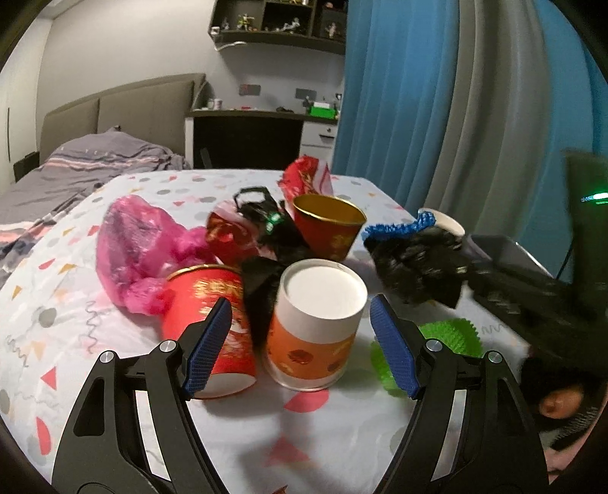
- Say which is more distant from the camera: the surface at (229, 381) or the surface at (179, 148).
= surface at (179, 148)
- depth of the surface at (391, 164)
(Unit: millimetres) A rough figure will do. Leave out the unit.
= 758
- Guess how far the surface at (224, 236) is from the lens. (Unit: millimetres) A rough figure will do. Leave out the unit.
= 203
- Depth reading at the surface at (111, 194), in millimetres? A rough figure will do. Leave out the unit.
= 394
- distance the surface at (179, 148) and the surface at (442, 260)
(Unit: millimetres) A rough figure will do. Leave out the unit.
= 1620
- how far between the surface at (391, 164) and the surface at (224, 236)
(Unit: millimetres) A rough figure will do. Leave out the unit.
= 734
